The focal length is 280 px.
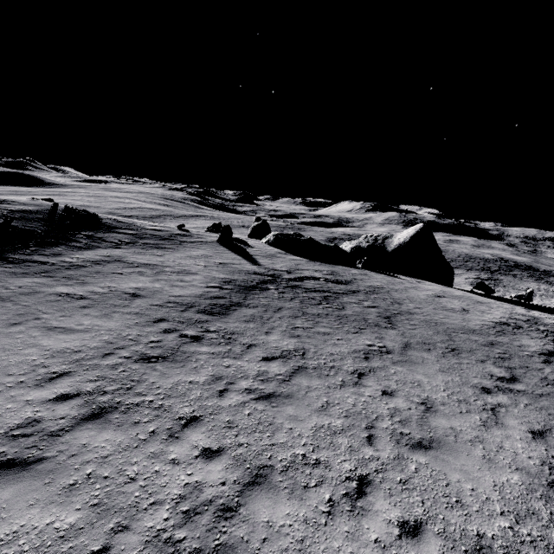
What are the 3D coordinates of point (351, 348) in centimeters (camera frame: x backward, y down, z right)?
(-1152, 297, 308)

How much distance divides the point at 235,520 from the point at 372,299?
14.9 metres

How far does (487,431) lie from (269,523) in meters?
6.79

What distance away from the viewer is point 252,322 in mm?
12609

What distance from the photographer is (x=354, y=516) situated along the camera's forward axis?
5.19 meters

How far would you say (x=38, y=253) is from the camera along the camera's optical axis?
17172 millimetres

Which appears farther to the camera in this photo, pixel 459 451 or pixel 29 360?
pixel 29 360

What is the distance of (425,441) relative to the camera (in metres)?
7.21

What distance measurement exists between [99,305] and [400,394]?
494 inches

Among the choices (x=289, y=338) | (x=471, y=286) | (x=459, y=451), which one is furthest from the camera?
(x=471, y=286)

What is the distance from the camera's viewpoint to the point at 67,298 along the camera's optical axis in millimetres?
12414

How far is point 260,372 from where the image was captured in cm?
911

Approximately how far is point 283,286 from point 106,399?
39.8 feet

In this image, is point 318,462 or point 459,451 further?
point 459,451

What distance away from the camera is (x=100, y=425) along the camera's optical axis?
21.0 feet

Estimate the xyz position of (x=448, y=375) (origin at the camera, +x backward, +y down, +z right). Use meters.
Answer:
(-10.50, 3.72, 6.51)

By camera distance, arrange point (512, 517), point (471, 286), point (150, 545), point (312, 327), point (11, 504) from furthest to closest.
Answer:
1. point (471, 286)
2. point (312, 327)
3. point (512, 517)
4. point (11, 504)
5. point (150, 545)

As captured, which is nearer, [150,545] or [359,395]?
[150,545]

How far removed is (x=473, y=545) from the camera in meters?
4.98

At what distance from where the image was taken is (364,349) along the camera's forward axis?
38.1 feet

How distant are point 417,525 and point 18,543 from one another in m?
6.66

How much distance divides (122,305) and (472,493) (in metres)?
13.3

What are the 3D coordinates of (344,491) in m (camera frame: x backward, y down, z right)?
(-5.64, 4.36, 1.37)
